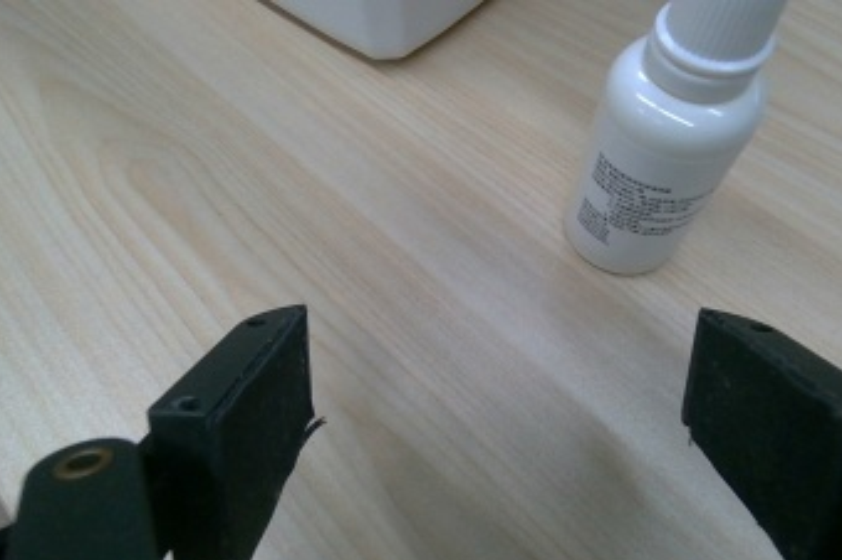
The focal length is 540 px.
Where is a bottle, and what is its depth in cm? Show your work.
Pixel: (664, 149)
Edge pixels: (600, 109), (741, 149)
Size in pixels = √((741 − 600)² + (149 − 109)²) = 147 px
Actual size ≈ 2.8 cm
Depth = focal length × actual size ÷ size in pixels = 540 × 2.8 ÷ 147 = 10.3 cm
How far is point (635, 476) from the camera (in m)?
0.120
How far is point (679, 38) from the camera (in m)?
0.092
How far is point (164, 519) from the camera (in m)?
0.061
